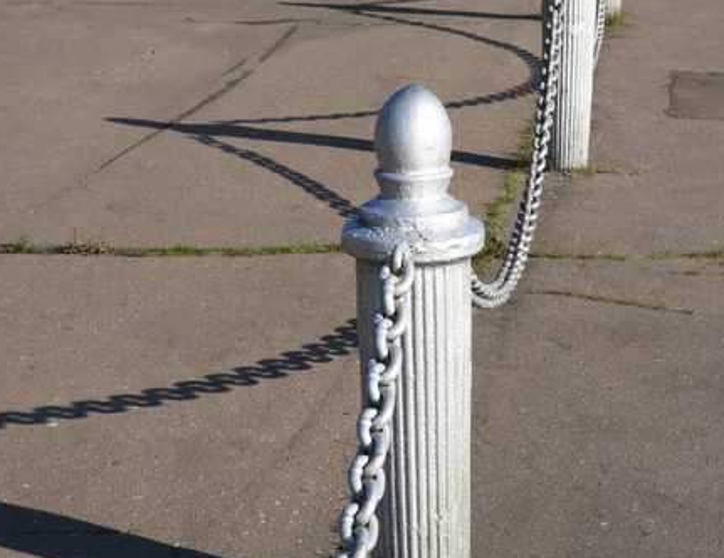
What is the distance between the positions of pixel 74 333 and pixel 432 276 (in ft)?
8.67

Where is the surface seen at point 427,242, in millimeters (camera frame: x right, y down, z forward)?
(143, -79, 3192)

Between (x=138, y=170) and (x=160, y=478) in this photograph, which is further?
(x=138, y=170)

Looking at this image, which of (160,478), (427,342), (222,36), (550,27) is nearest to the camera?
(427,342)

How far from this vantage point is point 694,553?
4.01 metres

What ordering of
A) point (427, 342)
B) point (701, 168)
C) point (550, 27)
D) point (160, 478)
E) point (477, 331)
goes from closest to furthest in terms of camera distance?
point (427, 342) < point (160, 478) < point (477, 331) < point (550, 27) < point (701, 168)

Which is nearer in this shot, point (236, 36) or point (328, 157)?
point (328, 157)

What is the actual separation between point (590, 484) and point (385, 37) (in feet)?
23.1

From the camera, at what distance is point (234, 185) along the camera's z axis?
740 cm

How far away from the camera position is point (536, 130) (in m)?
5.85

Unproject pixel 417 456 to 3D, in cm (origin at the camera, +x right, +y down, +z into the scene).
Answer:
(13, 41, 339)

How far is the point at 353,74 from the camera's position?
9.79 metres

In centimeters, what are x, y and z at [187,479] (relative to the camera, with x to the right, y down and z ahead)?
(-53, 61, 443)

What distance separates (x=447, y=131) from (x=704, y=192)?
437 centimetres

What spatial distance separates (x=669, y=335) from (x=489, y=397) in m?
0.93

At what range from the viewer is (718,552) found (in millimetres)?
4017

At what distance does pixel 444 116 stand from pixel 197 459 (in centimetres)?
176

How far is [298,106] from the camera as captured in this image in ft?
29.3

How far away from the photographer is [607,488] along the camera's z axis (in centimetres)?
436

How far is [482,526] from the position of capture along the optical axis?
4.13 meters

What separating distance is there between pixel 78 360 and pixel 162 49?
5691 mm

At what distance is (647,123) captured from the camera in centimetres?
868

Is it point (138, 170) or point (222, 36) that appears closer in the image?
point (138, 170)
